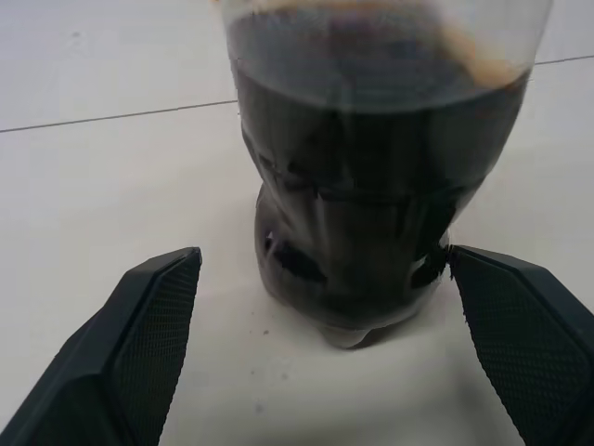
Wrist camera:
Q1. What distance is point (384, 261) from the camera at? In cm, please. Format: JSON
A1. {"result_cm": 8.1}

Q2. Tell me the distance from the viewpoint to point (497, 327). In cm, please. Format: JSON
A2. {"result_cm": 7.7}

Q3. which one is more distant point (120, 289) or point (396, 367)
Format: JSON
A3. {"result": "point (396, 367)"}

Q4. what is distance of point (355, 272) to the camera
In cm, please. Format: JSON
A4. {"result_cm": 8.2}

